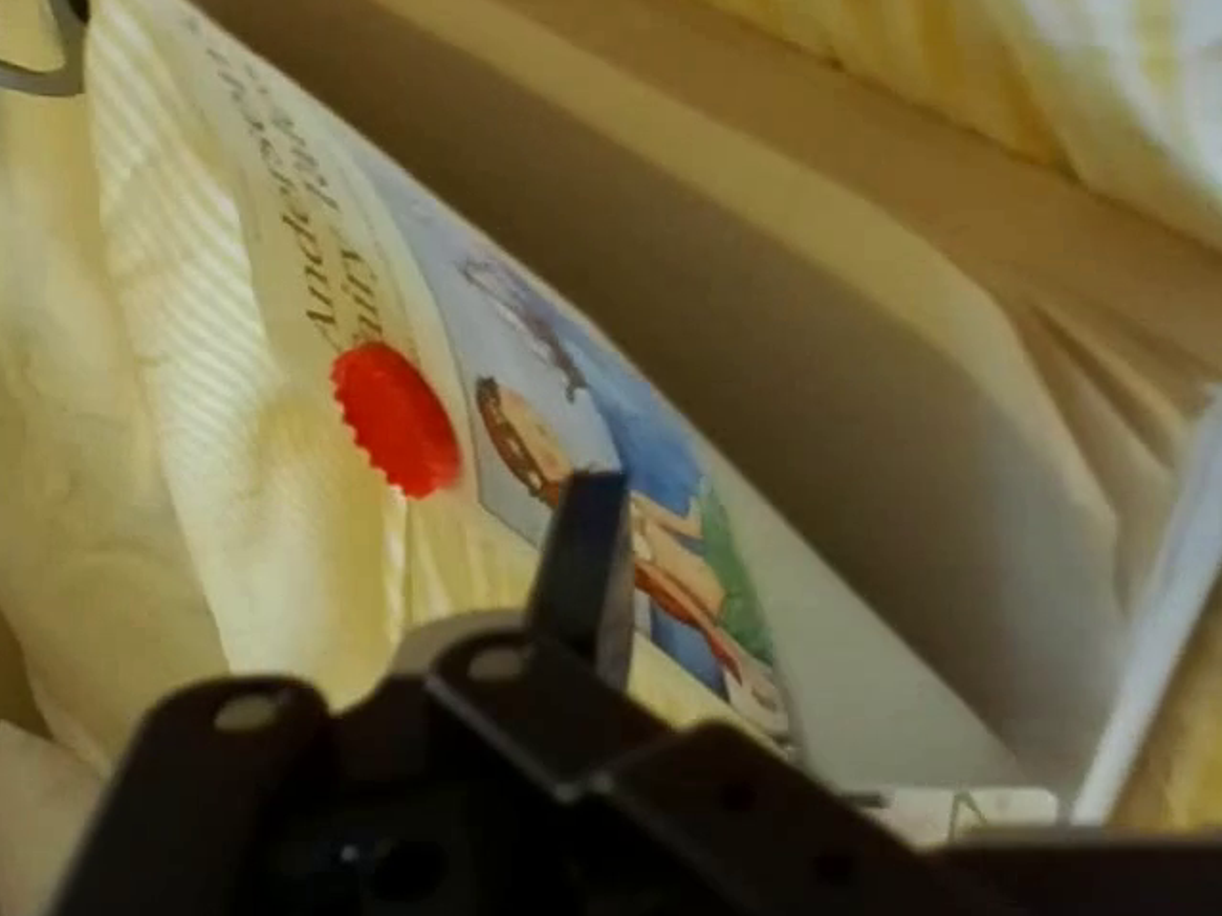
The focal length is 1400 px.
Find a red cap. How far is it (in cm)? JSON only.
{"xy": [389, 406], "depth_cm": 26.5}
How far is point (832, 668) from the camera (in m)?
0.197
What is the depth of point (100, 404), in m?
0.693
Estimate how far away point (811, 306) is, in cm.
15.8
